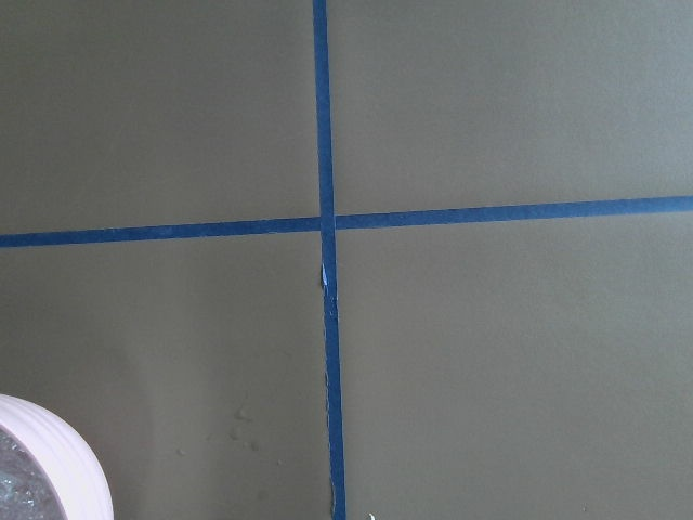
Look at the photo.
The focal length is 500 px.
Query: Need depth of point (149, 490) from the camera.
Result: 14.4 inches
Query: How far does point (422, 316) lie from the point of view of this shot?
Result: 13.8 inches
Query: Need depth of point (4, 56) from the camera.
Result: 15.3 inches
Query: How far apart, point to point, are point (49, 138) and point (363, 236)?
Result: 10.0 inches
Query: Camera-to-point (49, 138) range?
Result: 15.1 inches
